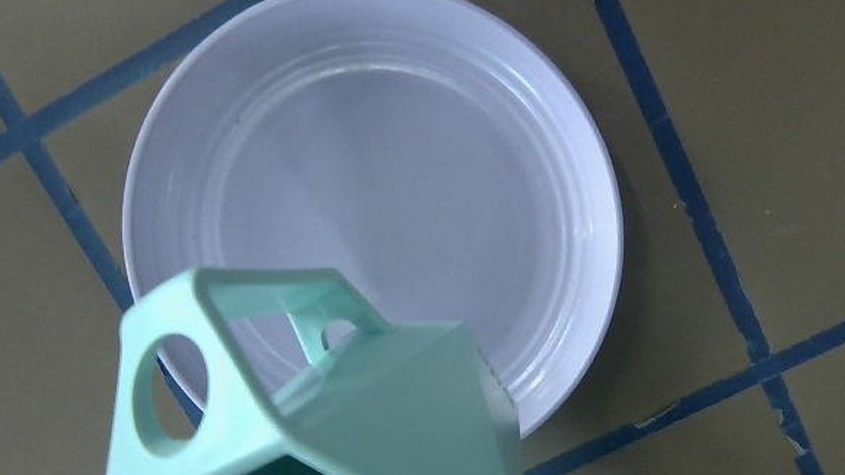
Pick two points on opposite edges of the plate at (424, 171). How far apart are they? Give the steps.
True span ~ 19.3 cm
Edge pixels: (155, 99), (623, 261)
Span in the image = sqrt((623 - 155)**2 + (261 - 99)**2) = 495 px
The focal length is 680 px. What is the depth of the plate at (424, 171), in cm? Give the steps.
Depth = focal length * true span / span in the image = 680 * 19.3 / 495 = 26.5 cm
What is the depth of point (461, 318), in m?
0.298
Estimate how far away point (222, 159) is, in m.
0.281
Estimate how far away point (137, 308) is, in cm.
14.5
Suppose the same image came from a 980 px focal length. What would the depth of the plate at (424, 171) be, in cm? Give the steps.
Depth = focal length * true span / span in the image = 980 * 19.3 / 495 = 38.2 cm
